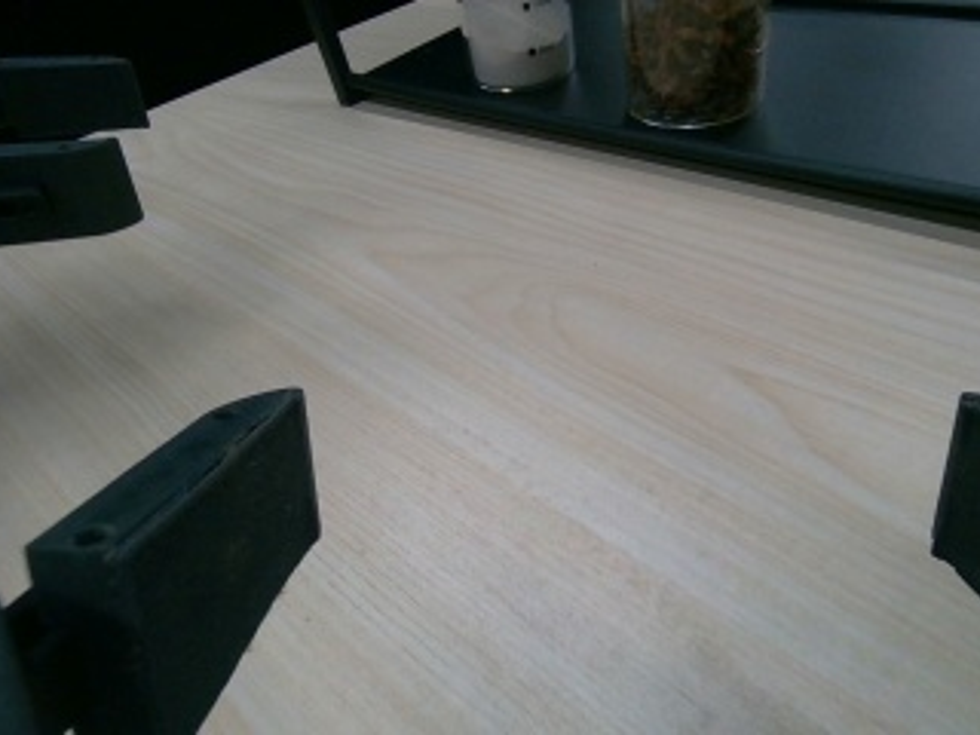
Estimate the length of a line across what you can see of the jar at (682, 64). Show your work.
True size ≈ 6.1 cm
Edge pixels: (626, 64), (764, 64)
Apparent size = 764 - 626 = 138 px
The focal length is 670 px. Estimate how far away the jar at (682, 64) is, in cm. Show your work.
Depth = focal length * true size / apparent size = 670 * 6.1 / 138 = 29.6 cm
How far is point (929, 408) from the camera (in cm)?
18.2
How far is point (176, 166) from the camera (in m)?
0.365
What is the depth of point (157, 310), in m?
0.263
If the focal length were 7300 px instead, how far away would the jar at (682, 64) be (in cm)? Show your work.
Depth = focal length * true size / apparent size = 7300 * 6.1 / 138 = 322.7 cm
